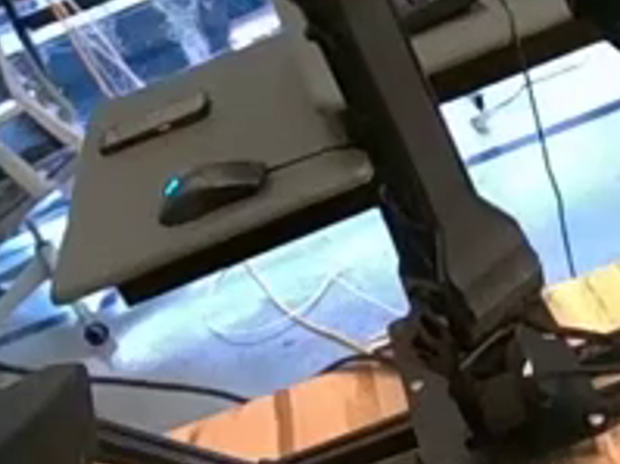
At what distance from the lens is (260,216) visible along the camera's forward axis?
3.365ft

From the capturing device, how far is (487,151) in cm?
298.5

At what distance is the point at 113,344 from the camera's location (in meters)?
2.83

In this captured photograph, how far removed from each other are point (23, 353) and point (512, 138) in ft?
5.10

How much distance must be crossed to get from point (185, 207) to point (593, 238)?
5.077ft

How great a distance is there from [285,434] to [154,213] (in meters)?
0.39

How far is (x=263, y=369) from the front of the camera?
2.42 m

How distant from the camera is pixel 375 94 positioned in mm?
569

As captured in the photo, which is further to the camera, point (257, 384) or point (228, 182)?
point (257, 384)

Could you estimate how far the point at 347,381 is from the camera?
0.83m

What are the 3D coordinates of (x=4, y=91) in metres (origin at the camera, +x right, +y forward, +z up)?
(-0.820, 2.810, 0.381)

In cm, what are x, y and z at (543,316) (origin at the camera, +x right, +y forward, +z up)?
(17.2, 72.8, -6.1)

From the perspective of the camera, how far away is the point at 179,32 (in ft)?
10.67

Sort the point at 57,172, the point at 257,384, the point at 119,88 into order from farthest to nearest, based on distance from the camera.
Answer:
the point at 119,88, the point at 57,172, the point at 257,384

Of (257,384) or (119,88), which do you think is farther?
(119,88)

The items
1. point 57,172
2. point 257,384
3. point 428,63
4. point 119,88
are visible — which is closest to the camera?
point 428,63

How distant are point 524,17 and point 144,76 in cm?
244.2

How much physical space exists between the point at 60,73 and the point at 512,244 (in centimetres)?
286.3

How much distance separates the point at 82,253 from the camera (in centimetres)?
110.7

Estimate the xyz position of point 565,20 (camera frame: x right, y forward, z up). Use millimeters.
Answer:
(252, 974, 208)

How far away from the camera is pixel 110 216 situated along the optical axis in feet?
3.80

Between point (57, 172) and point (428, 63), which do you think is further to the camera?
point (57, 172)

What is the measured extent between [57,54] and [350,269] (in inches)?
50.32
